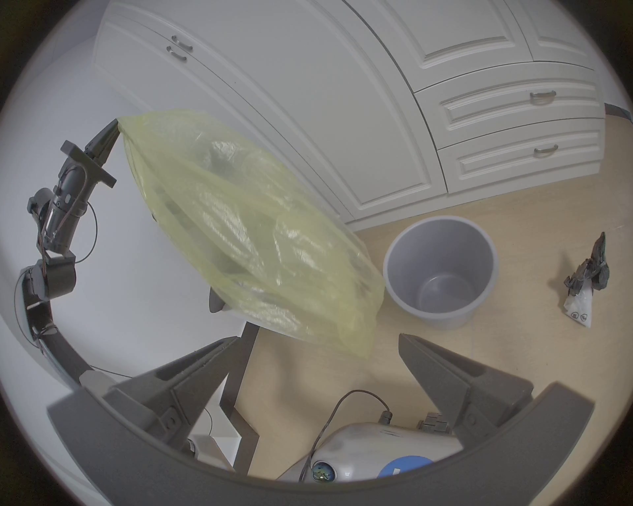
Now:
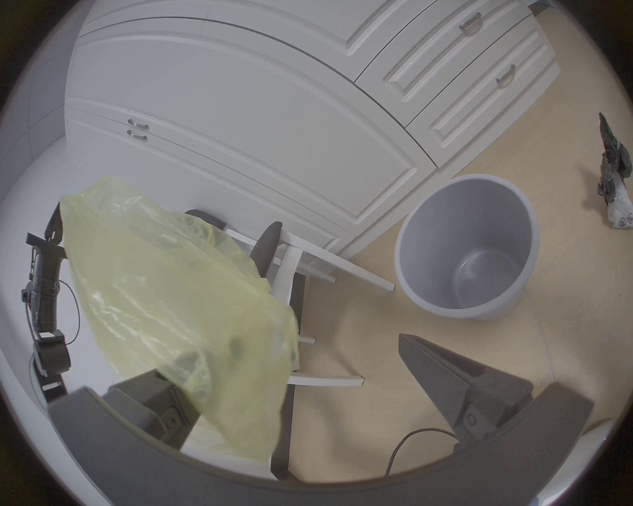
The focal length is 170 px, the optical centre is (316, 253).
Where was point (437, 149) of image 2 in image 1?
[455, 178]
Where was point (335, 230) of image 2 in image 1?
[339, 208]
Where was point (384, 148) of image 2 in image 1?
[411, 158]
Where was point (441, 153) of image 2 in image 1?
[456, 183]
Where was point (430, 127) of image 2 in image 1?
[458, 159]
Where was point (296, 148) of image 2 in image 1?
[336, 126]
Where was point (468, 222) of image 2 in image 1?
[450, 250]
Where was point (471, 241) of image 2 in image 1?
[446, 264]
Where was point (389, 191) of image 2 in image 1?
[399, 194]
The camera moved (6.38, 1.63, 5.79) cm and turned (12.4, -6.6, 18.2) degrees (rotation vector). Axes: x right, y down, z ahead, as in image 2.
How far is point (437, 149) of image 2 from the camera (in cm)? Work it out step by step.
In image 1: (455, 178)
Lens distortion: too large to triangulate
Estimated depth ≈ 39.8 cm
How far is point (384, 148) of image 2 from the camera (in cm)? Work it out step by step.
In image 1: (411, 158)
Lens distortion: too large to triangulate
Estimated depth ≈ 42.8 cm
